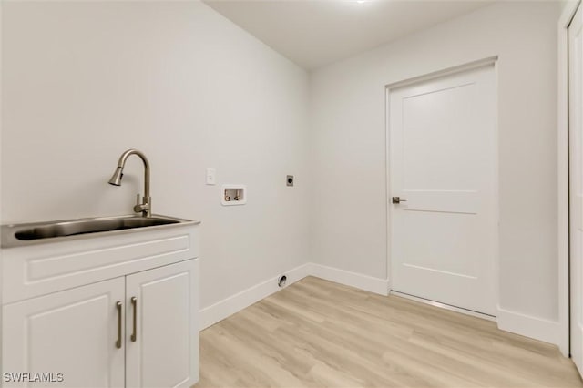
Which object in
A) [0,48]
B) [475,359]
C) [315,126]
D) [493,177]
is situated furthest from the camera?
[315,126]

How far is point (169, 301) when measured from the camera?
46.2 inches

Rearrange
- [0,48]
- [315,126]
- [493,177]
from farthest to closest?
[315,126], [493,177], [0,48]

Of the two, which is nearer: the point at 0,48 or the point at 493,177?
the point at 0,48

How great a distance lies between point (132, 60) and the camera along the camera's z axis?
4.95ft

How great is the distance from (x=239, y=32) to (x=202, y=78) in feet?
2.10

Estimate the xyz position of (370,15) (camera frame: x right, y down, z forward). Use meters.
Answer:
(0.64, -1.45, 1.99)

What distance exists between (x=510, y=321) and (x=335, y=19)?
269 centimetres

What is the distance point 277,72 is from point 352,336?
8.15 feet

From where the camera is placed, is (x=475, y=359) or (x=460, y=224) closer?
(x=475, y=359)

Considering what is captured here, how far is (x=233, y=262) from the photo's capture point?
2.10 meters

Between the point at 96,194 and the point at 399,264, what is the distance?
2508 mm

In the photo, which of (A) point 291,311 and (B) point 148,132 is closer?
(B) point 148,132

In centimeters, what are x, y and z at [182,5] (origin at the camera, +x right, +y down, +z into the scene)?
(-78, -135, 174)

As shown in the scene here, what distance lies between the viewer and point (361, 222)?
258cm

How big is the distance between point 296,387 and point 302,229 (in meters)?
1.74

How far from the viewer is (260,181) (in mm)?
2365

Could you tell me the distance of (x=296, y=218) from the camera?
2820mm

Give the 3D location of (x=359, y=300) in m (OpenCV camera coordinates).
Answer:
(0.64, 1.00, 2.30)

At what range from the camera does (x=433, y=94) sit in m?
2.22

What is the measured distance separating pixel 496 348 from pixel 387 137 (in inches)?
71.2

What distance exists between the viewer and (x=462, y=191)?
2062mm

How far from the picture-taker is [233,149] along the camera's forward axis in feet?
6.89
